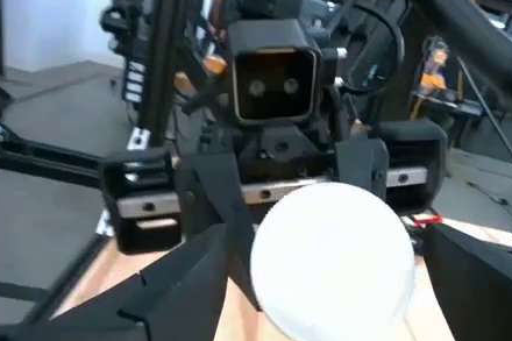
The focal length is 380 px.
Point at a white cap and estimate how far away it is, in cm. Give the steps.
Position in the image: (331, 262)
Edges: (250, 256), (414, 277)
Size in pixels = sqrt((414 - 250)^2 + (277 - 256)^2) = 165 px
Actual size: about 4.3 cm
Distance from the camera = focal length * actual size / size in pixels = 380 * 4.3 / 165 = 9.9 cm
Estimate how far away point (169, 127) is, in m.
0.544
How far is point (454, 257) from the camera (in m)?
0.092
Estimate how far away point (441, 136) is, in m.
0.211
